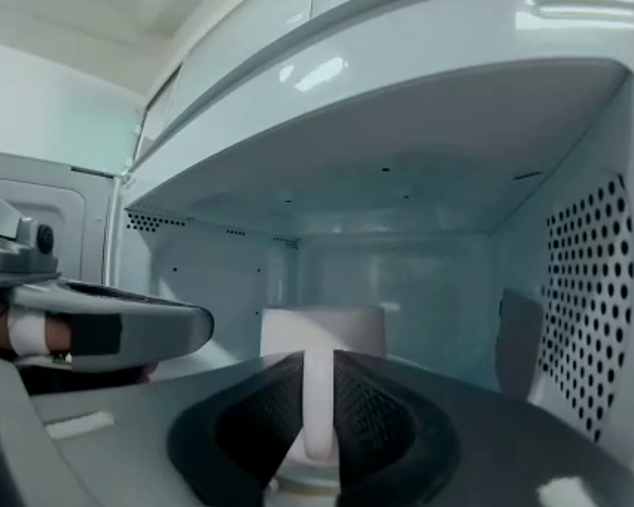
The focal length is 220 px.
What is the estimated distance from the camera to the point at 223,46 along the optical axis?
0.885 metres

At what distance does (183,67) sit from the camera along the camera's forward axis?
127.4cm

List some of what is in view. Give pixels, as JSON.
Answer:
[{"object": "white ceramic cup", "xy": [323, 329]}, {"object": "open white microwave oven", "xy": [624, 139]}]

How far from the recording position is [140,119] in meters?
1.884

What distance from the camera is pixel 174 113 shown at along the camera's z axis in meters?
1.154

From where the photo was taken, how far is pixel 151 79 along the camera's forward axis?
187.9 cm

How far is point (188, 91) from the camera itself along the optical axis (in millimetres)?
1069

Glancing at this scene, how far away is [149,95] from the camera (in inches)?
71.49

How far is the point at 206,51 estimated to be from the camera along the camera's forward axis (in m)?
1.046
